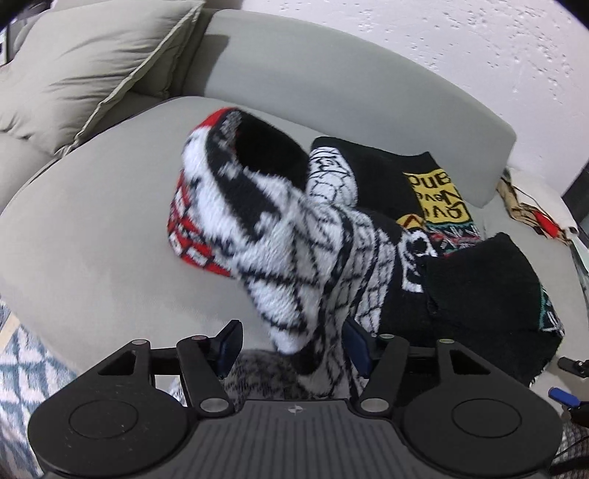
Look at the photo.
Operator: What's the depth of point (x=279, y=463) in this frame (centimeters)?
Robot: 4.2 cm
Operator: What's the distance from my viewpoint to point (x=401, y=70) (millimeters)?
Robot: 511 mm
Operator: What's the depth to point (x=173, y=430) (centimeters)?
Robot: 4.7 cm
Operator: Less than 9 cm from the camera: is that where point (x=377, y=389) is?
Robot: Yes
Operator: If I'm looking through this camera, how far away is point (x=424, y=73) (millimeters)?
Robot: 502 mm
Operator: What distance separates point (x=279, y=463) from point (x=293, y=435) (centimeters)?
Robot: 0.9 cm
